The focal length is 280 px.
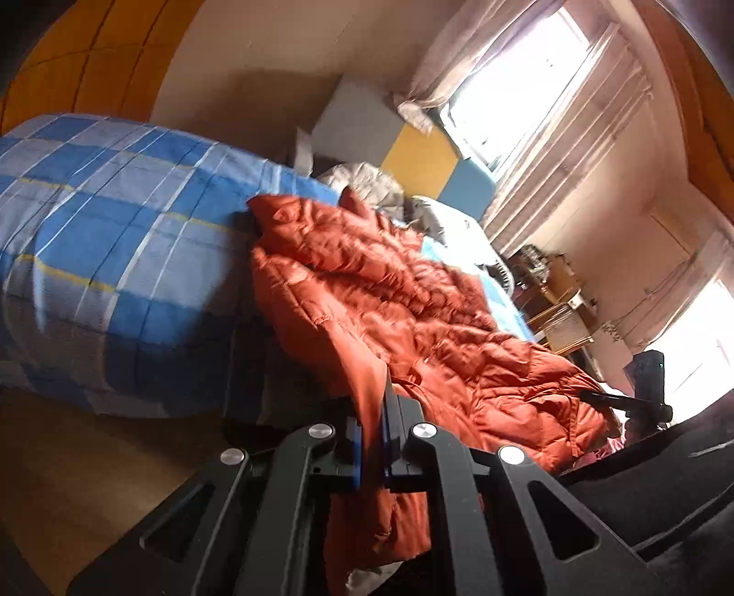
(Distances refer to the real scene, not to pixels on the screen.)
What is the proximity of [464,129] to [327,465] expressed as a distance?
187.1 centimetres

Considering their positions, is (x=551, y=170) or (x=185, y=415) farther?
(x=551, y=170)

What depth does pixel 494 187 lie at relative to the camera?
4.945 feet

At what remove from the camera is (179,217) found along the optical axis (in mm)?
310

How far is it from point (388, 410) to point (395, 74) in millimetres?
1626

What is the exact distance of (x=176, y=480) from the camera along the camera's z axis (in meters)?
0.142

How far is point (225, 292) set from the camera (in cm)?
28.0

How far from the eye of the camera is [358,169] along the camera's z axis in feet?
3.334

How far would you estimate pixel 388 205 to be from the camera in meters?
1.160

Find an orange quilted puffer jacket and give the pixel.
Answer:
[403,293]

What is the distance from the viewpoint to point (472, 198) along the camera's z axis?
148.8cm

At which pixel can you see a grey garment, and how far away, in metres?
(376,188), 1.093 metres

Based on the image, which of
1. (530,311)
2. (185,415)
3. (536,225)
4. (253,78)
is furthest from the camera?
(530,311)

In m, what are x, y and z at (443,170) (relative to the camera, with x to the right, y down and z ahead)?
(0.412, -0.711, 1.322)

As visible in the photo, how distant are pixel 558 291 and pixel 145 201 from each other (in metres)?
2.742

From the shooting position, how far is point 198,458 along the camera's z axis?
166mm

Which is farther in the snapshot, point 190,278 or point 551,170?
point 551,170

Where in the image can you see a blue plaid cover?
(114,239)

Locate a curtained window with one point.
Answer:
(527, 106)

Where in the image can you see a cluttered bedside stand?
[560,298]

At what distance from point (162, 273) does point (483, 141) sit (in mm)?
1941

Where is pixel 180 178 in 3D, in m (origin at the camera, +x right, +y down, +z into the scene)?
(-0.308, -0.215, 0.363)
